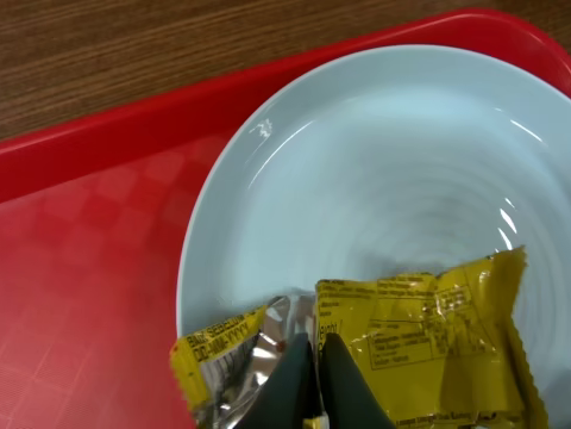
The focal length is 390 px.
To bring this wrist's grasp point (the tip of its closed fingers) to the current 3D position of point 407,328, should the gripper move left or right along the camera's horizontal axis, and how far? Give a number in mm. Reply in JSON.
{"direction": "right", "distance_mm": 28}

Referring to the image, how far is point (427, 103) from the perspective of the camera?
0.153m

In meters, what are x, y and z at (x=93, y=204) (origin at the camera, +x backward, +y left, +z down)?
(-0.143, 0.068, -0.004)

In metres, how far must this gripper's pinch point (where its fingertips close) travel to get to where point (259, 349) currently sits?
0.022

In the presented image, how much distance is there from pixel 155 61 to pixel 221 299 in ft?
0.321

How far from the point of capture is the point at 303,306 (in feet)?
0.406

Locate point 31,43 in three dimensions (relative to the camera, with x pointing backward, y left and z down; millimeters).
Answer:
(-156, 96, -65)

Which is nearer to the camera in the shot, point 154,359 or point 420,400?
point 420,400

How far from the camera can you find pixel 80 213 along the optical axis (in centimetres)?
14.2

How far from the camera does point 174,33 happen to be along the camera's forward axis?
0.530 ft

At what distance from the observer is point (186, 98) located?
0.137 m

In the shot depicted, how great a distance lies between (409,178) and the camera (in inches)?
6.00

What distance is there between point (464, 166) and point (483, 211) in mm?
20

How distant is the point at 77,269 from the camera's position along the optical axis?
0.455 ft

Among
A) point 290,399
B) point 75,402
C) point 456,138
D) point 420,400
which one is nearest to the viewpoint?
point 290,399

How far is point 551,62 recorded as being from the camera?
0.512 feet

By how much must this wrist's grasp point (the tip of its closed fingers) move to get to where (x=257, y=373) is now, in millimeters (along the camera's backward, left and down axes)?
(-13, 15, 10)

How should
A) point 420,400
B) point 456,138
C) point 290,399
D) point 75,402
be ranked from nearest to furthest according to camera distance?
point 290,399 < point 420,400 < point 75,402 < point 456,138

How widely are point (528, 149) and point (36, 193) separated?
18.9 cm

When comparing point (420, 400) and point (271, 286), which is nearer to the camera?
point (420, 400)

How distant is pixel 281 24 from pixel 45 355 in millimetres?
153

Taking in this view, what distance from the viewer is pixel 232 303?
135 mm

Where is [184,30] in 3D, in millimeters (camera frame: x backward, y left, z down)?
(-162, 41, -75)

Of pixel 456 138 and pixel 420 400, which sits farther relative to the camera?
pixel 456 138

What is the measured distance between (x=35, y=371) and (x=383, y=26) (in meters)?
0.189

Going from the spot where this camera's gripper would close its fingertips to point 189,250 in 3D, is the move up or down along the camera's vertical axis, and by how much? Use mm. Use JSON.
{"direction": "up", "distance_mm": 23}

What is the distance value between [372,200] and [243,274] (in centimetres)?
5.7
